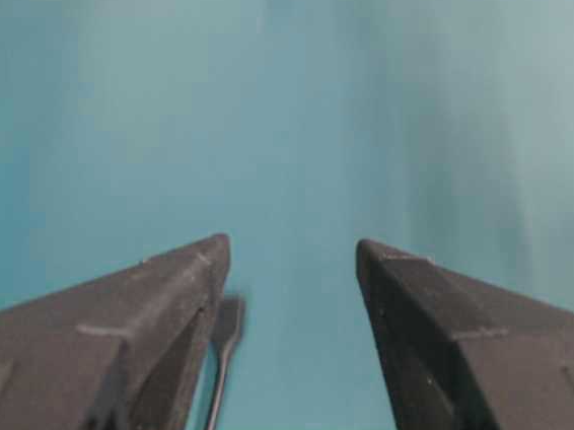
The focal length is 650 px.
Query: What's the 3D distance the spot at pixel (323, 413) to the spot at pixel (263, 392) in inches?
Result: about 1.1 inches
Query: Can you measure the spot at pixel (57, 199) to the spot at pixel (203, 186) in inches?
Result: about 3.1 inches
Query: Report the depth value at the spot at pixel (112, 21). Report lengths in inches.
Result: about 15.7 inches
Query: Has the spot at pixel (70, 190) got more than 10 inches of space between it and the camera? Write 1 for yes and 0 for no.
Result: 1
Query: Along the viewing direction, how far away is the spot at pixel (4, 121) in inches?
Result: about 14.3 inches
